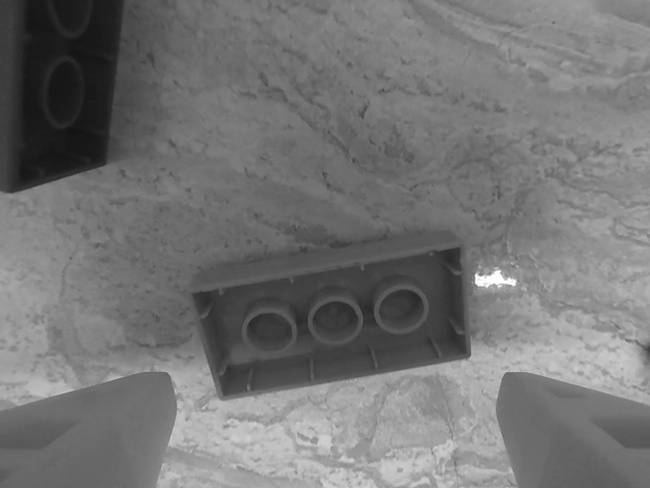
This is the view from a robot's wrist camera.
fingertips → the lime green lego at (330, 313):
0.020 meters
